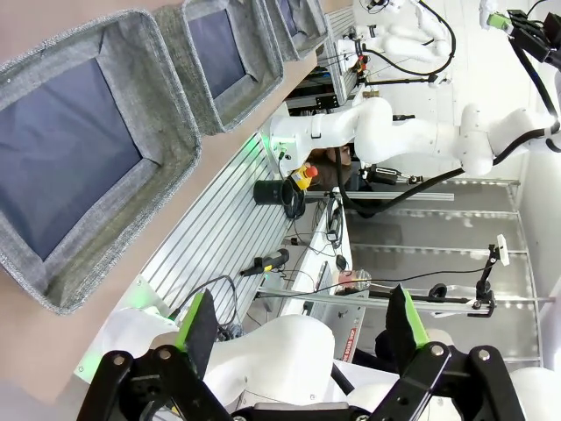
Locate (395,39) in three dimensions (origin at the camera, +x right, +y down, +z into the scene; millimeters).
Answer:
(698, -1104, 1711)

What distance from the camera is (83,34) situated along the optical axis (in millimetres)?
266

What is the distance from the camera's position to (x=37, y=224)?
0.892ft

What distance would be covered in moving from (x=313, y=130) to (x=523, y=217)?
3331 millimetres

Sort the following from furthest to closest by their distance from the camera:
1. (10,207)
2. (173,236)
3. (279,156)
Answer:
1. (279,156)
2. (173,236)
3. (10,207)

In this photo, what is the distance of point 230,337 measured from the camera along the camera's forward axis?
83.6 cm

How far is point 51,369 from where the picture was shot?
27.5cm

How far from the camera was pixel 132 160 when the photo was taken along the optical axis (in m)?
0.396

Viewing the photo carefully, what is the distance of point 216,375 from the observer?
403 millimetres

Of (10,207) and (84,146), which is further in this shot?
(84,146)

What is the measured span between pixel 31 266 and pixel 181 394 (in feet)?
0.987

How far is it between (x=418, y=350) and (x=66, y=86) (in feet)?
1.339

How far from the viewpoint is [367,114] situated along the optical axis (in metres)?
0.916

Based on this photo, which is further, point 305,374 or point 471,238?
point 471,238

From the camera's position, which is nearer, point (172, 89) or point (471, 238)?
point (172, 89)

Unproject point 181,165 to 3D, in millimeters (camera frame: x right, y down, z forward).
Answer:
(-138, -67, 408)

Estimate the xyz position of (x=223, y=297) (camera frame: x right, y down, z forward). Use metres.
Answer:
(-0.164, 0.222, 0.828)

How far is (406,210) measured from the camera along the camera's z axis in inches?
140.20

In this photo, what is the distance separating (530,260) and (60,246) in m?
3.618

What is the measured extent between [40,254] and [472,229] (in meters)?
3.684

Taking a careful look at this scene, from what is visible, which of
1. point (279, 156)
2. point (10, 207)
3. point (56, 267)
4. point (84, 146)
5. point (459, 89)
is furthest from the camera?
point (459, 89)

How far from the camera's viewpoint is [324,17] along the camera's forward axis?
0.857 meters

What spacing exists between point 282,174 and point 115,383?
1058mm
